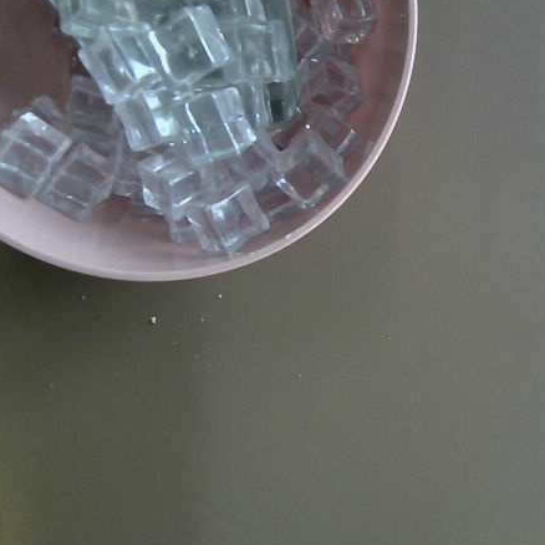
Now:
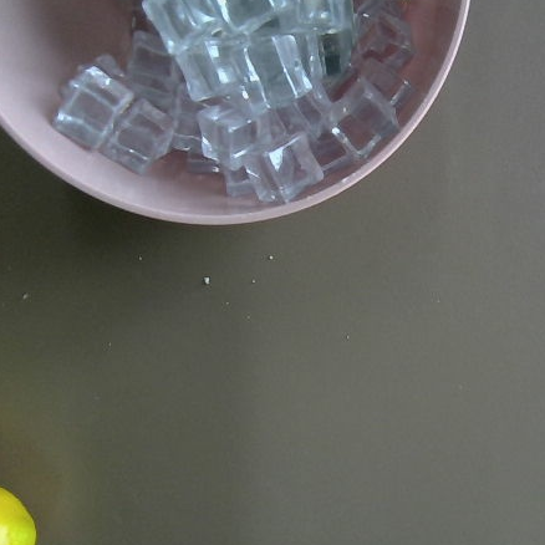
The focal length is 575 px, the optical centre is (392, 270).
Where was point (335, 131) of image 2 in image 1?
[280, 182]
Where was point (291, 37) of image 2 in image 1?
[234, 90]
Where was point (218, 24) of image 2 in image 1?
[157, 77]
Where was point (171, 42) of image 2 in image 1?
[108, 92]
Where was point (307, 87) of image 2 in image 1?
[251, 139]
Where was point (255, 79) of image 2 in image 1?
[197, 130]
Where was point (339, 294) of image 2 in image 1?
[290, 332]
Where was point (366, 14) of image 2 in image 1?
[314, 59]
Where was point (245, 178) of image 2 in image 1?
[190, 225]
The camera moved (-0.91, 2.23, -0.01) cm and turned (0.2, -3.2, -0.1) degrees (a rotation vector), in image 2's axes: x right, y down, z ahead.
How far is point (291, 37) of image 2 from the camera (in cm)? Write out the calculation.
In image 1: (234, 90)
Lens distortion: small
Corrected for the turn = (234, 90) rotated by (-0.2, 3.2, 0.1) degrees = (269, 94)
Parallax in y = 94 - 37 = 57 px
Pixels from centre = 94 - 270 = -176 px
Depth = (focal length * move down - pixels from centre * move ahead) / parallax = (575 * 2.23 - (-176) * (-0.01)) / 57 = (1282.25 - 1.76) / 57 = 1280.49 / 57 = 22.5 cm
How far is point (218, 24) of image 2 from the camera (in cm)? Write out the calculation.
In image 1: (157, 77)
Lens distortion: small
Corrected for the turn = (157, 77) rotated by (-0.2, 3.2, 0.1) degrees = (194, 83)
Parallax in y = 83 - 24 = 59 px
Pixels from centre = 83 - 270 = -187 px
Depth = (focal length * move down - pixels from centre * move ahead) / parallax = (575 * 2.23 - (-187) * (-0.01)) / 59 = (1282.25 - 1.87) / 59 = 1280.38 / 59 = 21.7 cm
